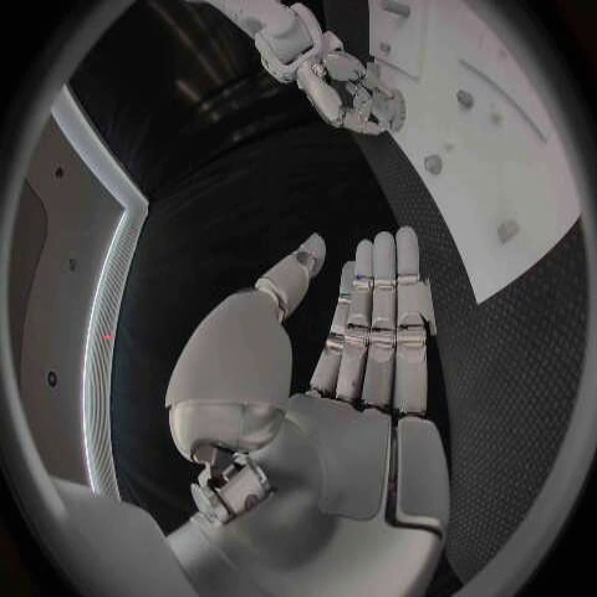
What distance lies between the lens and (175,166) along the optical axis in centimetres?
126.4

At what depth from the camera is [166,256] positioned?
1001 mm

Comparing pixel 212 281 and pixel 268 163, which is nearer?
pixel 212 281

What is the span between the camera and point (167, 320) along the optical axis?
2.613 feet

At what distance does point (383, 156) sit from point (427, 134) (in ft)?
0.566

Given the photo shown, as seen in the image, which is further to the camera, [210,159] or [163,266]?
[210,159]

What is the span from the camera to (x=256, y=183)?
3.498 ft

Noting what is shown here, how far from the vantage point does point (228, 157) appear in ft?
4.406

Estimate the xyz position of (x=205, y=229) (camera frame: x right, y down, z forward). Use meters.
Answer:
(-0.639, -0.367, 1.003)

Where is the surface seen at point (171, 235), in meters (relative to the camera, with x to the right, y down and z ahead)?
(-1.032, -0.396, 1.084)

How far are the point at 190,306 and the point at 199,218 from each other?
0.595 metres

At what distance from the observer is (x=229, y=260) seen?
0.855m

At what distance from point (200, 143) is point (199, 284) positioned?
4.035 feet

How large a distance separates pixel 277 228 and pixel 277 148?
781mm

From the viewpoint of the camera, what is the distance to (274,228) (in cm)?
87.9

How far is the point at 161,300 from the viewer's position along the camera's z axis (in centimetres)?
85.9

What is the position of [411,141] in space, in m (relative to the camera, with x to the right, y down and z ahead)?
(0.182, -0.209, 0.203)

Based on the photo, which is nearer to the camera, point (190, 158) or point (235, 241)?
point (235, 241)

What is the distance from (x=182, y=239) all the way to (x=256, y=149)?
34.90 inches

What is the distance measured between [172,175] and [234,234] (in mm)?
1300

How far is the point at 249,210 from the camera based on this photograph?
38.23 inches
